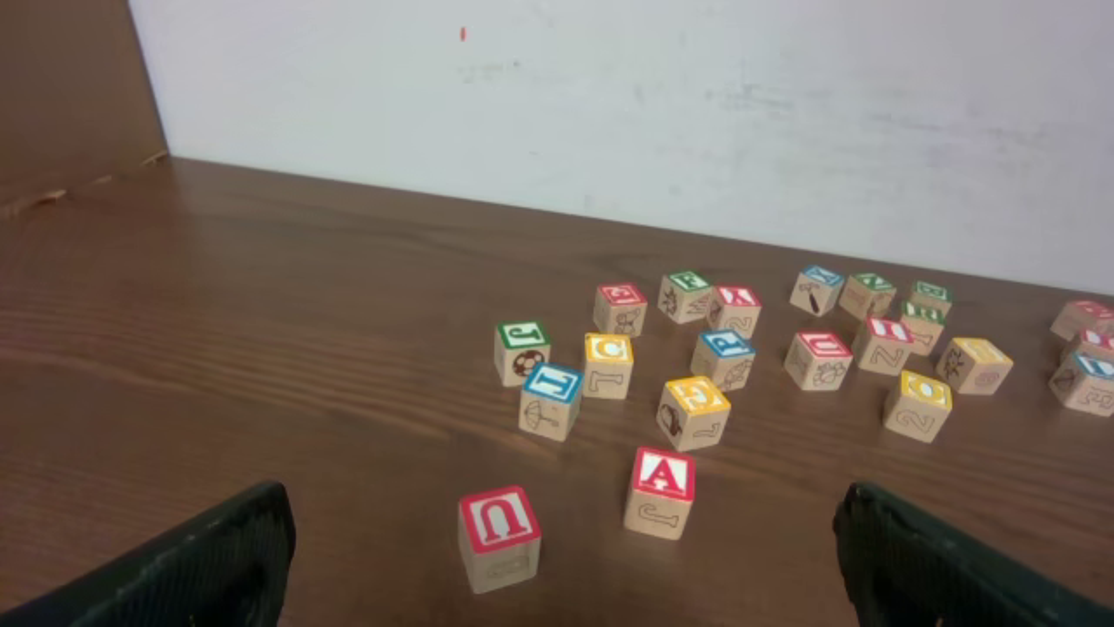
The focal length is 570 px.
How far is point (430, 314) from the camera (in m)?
0.432
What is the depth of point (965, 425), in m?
0.382
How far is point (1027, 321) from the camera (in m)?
0.517
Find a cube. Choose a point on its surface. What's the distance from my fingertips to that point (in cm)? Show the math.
Where the fingertips would meet: at (555, 515), depth ≈ 9.5 cm
Cube: at (664, 478), depth ≈ 28.0 cm
Forward = object depth - fingertip depth = 28.0 - 9.5 = 18.5 cm
Right of the fingertips ≈ 5.2 cm
Down from the fingertips ≈ 4.7 cm
Distance = sqrt(forward^2 + right^2 + down^2) = sqrt(18.5^2 + 5.2^2 + 4.7^2) = 19.8 cm
